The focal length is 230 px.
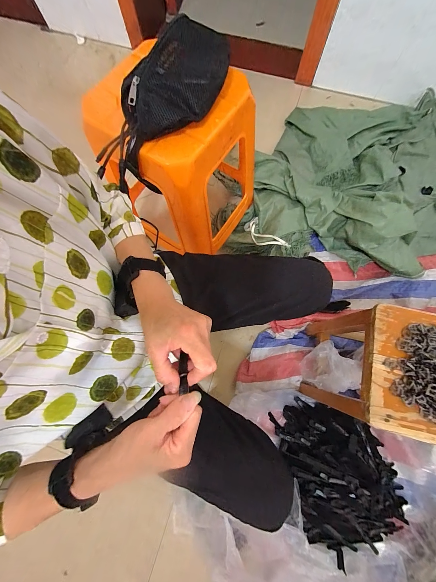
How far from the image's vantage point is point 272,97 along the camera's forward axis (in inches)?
47.06

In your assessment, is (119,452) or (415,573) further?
(415,573)

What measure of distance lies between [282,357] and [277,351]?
3.7 centimetres

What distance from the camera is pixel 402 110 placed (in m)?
0.975

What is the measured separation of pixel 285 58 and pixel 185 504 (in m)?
1.815

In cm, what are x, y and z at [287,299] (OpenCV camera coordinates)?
(12.2, 1.5, 40.1)

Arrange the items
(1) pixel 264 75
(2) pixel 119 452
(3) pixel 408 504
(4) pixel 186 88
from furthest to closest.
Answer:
1. (1) pixel 264 75
2. (3) pixel 408 504
3. (4) pixel 186 88
4. (2) pixel 119 452

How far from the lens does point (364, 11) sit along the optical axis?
850mm

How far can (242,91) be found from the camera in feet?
1.530

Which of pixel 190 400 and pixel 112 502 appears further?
pixel 112 502

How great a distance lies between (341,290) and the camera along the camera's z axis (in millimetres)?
830

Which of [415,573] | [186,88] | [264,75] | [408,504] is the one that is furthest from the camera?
[264,75]

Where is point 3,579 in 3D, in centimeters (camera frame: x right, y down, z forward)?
(-65.2, 87.4, 68.9)

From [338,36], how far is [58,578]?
214.6 centimetres

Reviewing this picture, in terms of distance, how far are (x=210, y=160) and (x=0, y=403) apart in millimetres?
483

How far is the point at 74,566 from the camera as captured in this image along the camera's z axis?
680 millimetres

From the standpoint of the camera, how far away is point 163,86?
0.394 meters

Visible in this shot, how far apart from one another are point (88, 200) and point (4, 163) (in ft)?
0.316

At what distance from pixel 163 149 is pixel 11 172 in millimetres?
309

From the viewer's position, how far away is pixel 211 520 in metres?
0.528

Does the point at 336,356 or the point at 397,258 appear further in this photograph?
the point at 397,258

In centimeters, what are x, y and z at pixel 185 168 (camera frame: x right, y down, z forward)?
(-6.3, -23.8, 44.1)

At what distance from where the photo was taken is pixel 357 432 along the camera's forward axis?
2.188 ft
